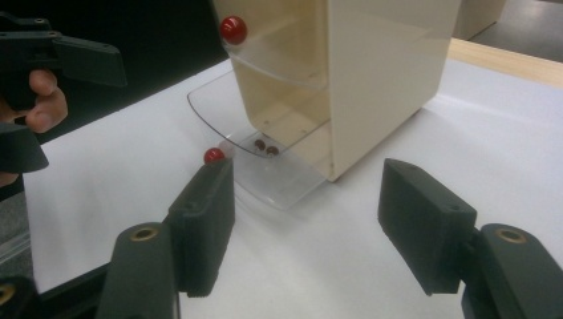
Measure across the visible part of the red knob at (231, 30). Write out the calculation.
Physical size ≈ 1.6 cm
Opposite edges: (221, 30), (246, 30)
Size in the image = 246 − 221 = 25 px
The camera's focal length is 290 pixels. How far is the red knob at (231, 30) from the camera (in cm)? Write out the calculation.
Distance from the camera = focal length × physical size / size in the image = 290 × 1.6 / 25 = 18.6 cm
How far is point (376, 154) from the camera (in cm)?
27.2
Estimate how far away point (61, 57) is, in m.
0.18
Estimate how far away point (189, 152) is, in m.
0.32
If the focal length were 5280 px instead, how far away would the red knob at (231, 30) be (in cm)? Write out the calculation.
Distance from the camera = focal length × physical size / size in the image = 5280 × 1.6 / 25 = 337.9 cm
